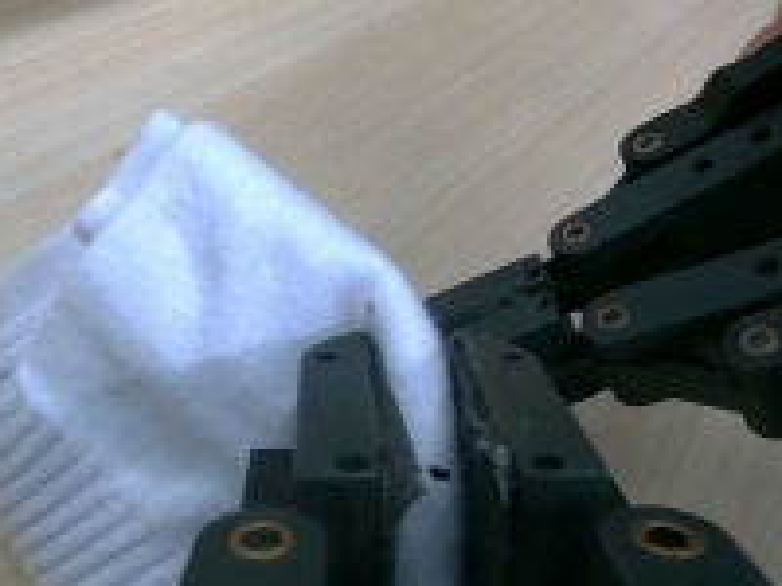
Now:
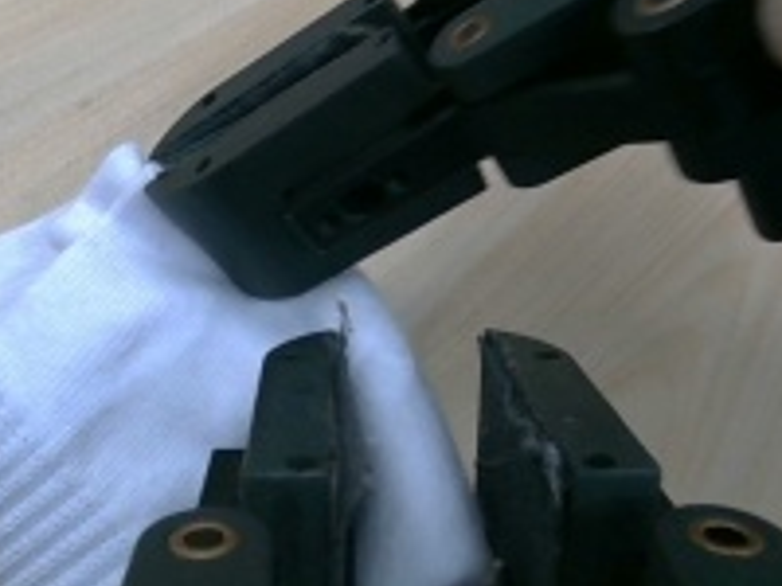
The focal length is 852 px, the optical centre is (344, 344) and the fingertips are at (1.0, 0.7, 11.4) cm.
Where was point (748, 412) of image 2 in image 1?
[691, 473]
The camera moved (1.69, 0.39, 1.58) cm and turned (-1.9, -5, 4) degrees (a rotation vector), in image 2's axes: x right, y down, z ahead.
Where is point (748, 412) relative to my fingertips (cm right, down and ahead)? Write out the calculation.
Match in image 1: (691, 473)
Lens distortion: small
With the camera's turn undone = (691, 473) rotated by (1.9, 5, -4) degrees = (787, 421)
Parallax in x = 787 - 748 = 39 px
Pixels from centre = 787 - 344 = 443 px
Depth = (focal length * move right - pixels from centre * move ahead) / parallax = (852 * 1.69 - 443 * 1.58) / 39 = (1439.88 - 699.94) / 39 = 739.94 / 39 = 19.0 cm
Right of the camera = (x - centre x) * depth / focal length = (748 - 344) * 19.0 / 852 = 9.0 cm
Down from the camera = (y - centre y) * depth / focal length = (412 - 344) * 19.0 / 852 = 1.5 cm
From the fingertips = (right, down, depth) - fingertips = (9.0, 1.5, 19.0) - (1.0, 0.7, 11.4) = (8.0, 0.8, 7.6) cm
Between the fingers? no
